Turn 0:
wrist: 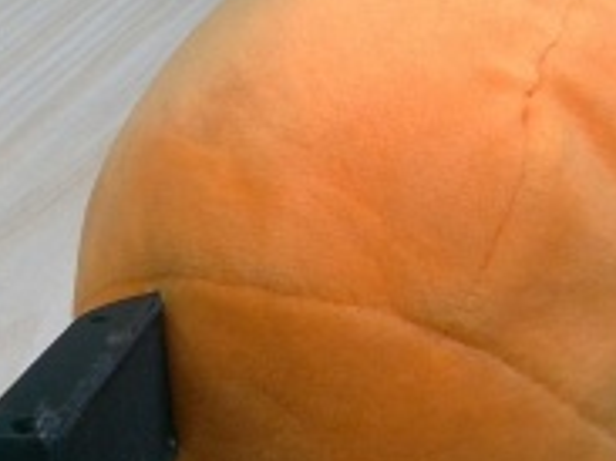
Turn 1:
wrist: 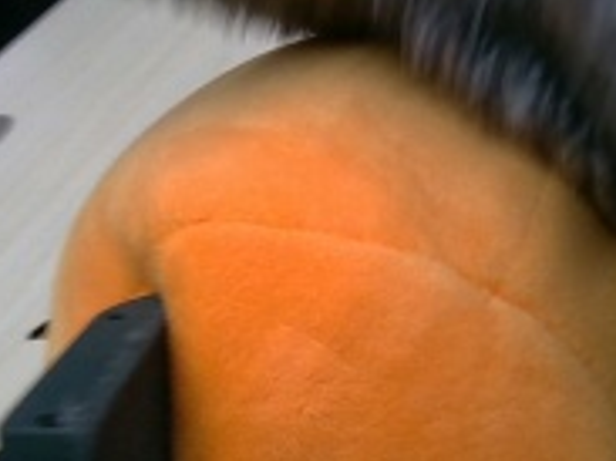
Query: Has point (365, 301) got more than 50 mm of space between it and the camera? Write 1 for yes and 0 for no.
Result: 1
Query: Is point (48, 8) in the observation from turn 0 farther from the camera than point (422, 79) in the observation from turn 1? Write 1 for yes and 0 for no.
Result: 1
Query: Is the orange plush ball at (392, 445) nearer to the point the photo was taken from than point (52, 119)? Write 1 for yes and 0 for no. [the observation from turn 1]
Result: 1
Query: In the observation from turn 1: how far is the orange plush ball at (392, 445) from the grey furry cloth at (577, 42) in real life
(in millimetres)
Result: 53
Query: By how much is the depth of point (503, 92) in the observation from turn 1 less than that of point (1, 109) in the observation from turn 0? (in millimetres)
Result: 137
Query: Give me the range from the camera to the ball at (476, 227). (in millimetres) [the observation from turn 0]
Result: 79
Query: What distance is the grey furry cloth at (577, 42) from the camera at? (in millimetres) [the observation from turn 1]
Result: 89
